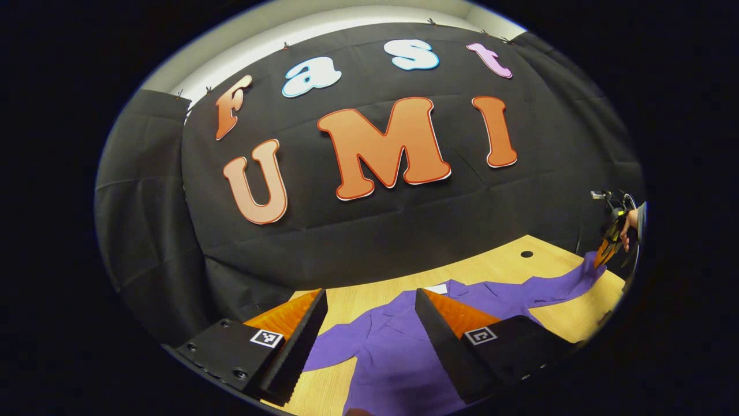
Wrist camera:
- What's the distance to point (x=221, y=179) from the camera position? Answer in a sentence.
- In this image, the depth of point (x=221, y=179) is roughly 628 mm.
- Please tell me the depth of point (x=364, y=249) as seen from the camera. Answer in a sentence.
- Point (x=364, y=249) lies at roughly 697 mm from the camera.
- Depth reading at point (x=310, y=161)? Answer in a sentence.
- As far as I can tell, point (x=310, y=161) is 601 mm from the camera.
- Determine whether point (x=266, y=118) is located at a distance greater than 300 mm from the camera.
- Yes.
